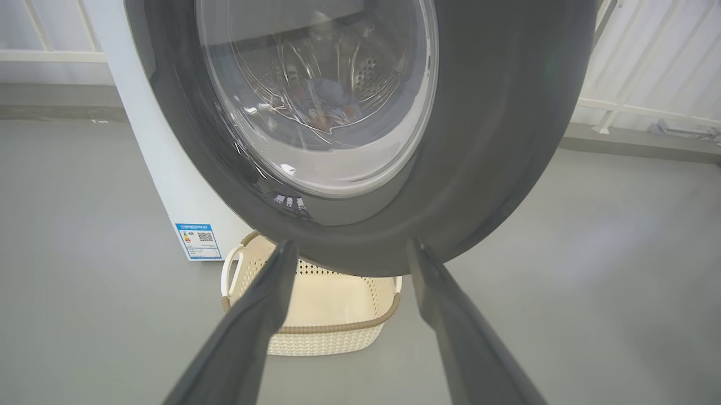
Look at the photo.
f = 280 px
Input: How far apart, point to point, are point x=222, y=71 and point x=392, y=252?
[A] 33.3 cm
[B] 16.8 cm
[C] 23.6 cm
Output: A
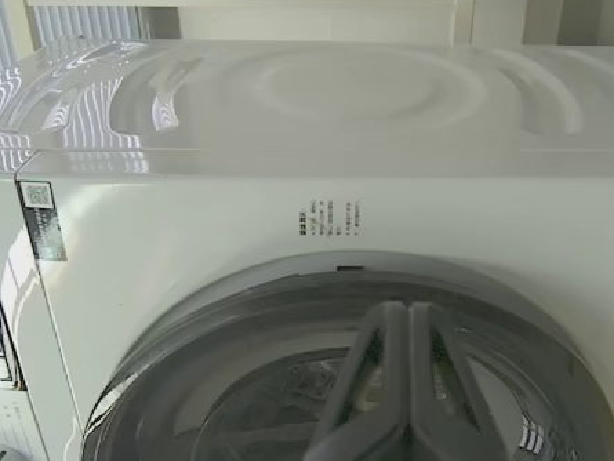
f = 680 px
Input: How far apart, point to point, are point x=148, y=220 and point x=295, y=174?
[A] 19.8 cm
[B] 11.1 cm
Output: B
